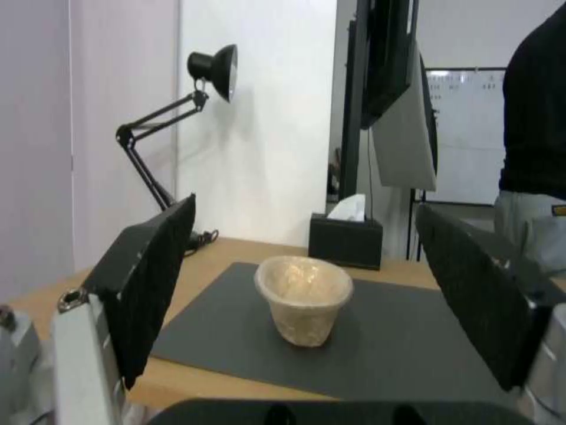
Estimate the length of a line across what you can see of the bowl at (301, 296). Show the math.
True span ≈ 13.7 cm
Edge pixels: (256, 270), (336, 317)
Span in pixels = √((336 - 256)² + (317 - 270)²) = 93 px
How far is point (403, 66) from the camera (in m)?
0.855
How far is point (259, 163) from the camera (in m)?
0.980
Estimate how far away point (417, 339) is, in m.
0.457
